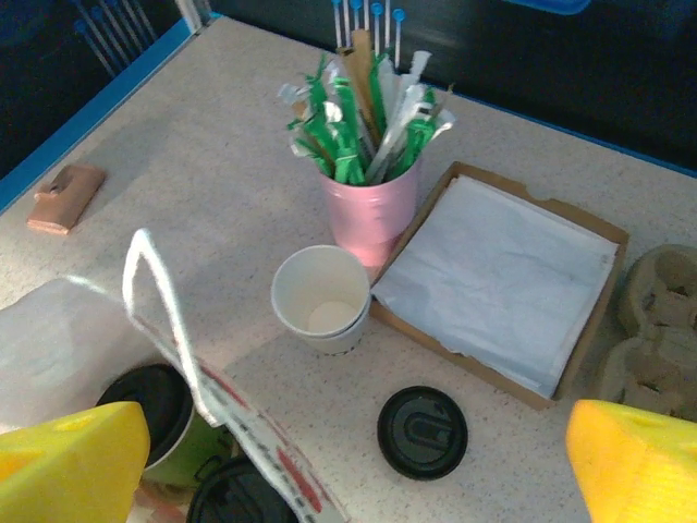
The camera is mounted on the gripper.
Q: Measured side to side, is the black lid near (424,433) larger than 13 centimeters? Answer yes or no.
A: No.
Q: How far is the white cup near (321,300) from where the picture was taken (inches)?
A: The depth is 18.9 inches.
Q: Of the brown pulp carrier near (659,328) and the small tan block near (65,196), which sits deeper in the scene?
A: The small tan block is deeper.
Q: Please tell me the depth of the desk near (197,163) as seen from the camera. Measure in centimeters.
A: It's 63.2 centimeters away.
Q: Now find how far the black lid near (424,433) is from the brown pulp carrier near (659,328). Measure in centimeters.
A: Just about 24.4 centimeters.
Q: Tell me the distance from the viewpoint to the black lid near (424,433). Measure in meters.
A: Looks like 0.410 meters.
